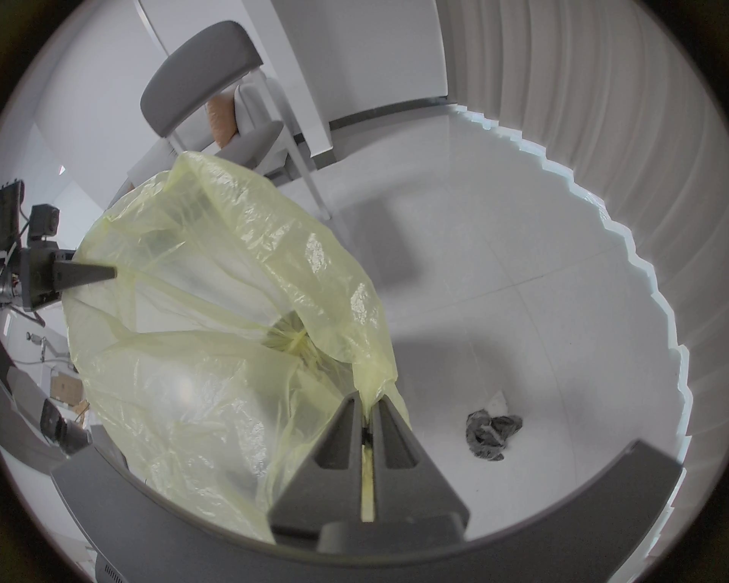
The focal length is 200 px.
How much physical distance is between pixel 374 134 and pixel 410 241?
107.8 cm

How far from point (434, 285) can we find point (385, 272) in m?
0.15

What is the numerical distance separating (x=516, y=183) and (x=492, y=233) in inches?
14.66

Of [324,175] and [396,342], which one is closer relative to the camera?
[396,342]

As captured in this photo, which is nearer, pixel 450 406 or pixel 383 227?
pixel 450 406

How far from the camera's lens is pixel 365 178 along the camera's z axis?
34.78 inches

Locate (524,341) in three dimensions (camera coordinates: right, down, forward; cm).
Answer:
(40.7, 12.4, 40.4)

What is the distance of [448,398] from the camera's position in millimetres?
401

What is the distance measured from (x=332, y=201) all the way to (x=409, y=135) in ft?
2.49

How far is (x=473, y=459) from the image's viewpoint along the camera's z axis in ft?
1.05

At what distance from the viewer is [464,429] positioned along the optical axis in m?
0.36

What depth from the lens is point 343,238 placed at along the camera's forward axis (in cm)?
71.5

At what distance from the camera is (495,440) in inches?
8.92

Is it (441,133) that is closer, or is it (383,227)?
(383,227)

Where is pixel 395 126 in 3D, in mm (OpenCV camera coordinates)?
(225, -1220, 1169)

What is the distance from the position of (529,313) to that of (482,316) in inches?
5.49

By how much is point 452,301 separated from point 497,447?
0.36 metres

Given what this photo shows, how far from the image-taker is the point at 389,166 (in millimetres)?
892

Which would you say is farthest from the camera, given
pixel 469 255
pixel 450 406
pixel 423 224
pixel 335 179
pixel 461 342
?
pixel 335 179

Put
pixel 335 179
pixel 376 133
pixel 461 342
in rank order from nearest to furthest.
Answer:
1. pixel 461 342
2. pixel 335 179
3. pixel 376 133

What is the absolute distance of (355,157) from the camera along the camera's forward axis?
3.373 ft

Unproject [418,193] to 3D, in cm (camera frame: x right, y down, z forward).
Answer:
(22.3, -41.1, 74.2)

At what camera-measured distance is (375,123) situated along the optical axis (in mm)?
1283
